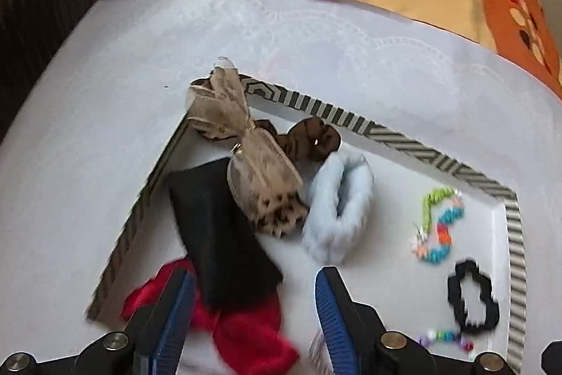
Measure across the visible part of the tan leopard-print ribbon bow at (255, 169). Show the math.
True span ≈ 12.9 cm
Endpoints: (204, 83), (292, 229)
Apparent span = sqrt((292 - 204)^2 + (229 - 83)^2) = 170 px
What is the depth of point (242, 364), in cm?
17.2
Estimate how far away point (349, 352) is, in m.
0.08
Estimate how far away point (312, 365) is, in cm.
21.0
